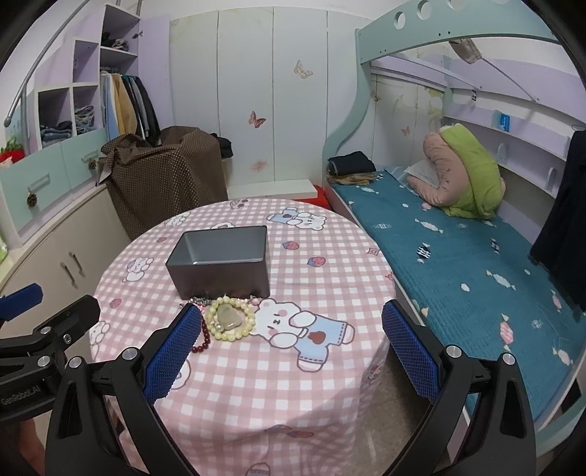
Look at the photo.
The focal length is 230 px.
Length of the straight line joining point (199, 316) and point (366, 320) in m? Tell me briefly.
Estimated: 0.23 m.
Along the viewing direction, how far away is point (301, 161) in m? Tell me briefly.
Estimated at 1.69 m.
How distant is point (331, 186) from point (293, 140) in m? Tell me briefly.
It's about 0.46 m.
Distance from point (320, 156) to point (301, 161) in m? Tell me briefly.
Roughly 0.15 m.
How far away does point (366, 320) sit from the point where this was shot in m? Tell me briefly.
0.28 m.
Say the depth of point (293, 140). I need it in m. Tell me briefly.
Roughly 1.58 m from the viewpoint.
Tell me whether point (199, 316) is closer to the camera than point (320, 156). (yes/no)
yes
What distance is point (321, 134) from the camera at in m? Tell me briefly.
1.57 m, roughly.
